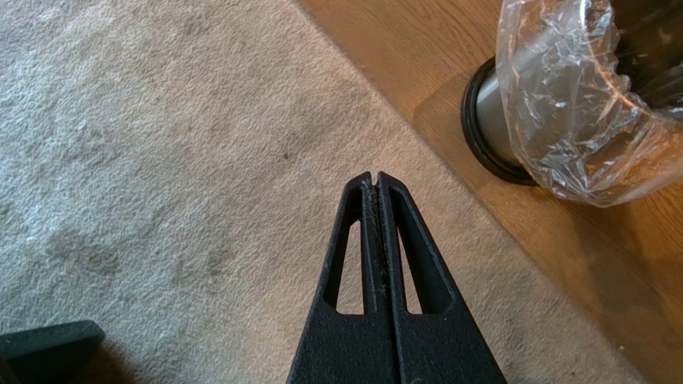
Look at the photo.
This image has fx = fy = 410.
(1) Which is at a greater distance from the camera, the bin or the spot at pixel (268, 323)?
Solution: The spot at pixel (268, 323)
